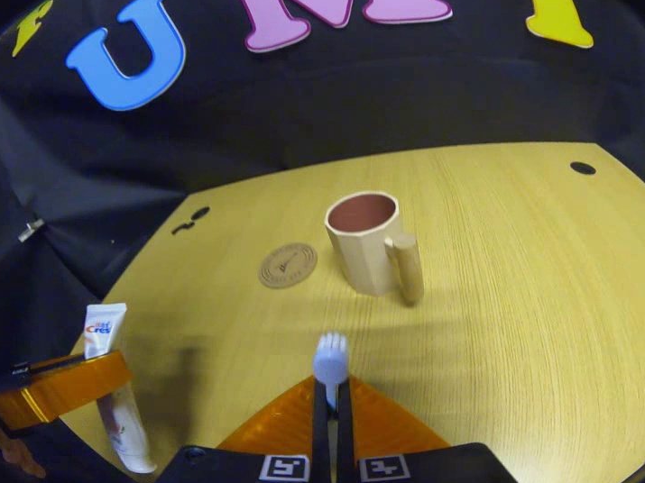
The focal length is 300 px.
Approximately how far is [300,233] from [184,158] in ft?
1.391

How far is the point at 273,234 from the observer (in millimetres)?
486

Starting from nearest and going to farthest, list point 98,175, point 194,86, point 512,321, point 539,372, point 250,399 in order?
point 539,372 → point 512,321 → point 250,399 → point 194,86 → point 98,175

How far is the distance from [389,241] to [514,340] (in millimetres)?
159

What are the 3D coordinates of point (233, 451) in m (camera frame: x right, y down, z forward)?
(-0.030, 0.078, 0.068)

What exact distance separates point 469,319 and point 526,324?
5.8 cm

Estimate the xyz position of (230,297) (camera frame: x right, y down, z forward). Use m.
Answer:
(-0.131, 0.089, 0.389)

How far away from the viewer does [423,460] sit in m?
0.057

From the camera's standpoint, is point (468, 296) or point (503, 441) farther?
point (468, 296)

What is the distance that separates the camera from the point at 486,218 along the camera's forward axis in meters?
0.343

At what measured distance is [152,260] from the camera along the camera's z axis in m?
0.587

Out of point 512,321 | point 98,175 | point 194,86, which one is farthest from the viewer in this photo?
point 98,175

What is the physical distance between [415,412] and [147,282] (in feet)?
1.793

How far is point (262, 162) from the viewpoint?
0.645 metres

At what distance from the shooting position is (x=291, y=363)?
0.272 m

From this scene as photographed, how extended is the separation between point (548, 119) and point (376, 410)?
0.627m

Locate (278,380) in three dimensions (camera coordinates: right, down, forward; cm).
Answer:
(-4.5, 15.8, 25.9)

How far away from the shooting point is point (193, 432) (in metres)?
0.224

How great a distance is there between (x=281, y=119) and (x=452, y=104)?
333 mm

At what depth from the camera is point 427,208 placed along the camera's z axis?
40.4cm

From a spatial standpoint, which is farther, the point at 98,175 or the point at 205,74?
the point at 98,175

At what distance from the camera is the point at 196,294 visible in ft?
1.396
